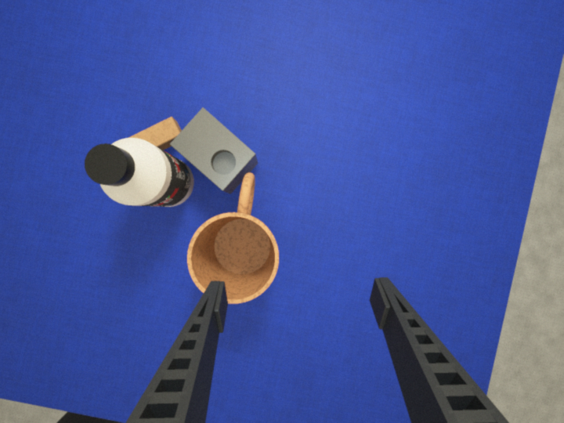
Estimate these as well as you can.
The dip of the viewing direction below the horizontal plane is 88°.
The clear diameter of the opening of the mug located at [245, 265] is 7 cm.
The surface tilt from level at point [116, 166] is 0°.
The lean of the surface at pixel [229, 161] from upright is 90°.
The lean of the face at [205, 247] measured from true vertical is 4°.
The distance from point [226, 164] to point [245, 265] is 12 cm.
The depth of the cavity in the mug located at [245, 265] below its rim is 8 cm.
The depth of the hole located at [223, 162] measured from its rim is 1 cm.
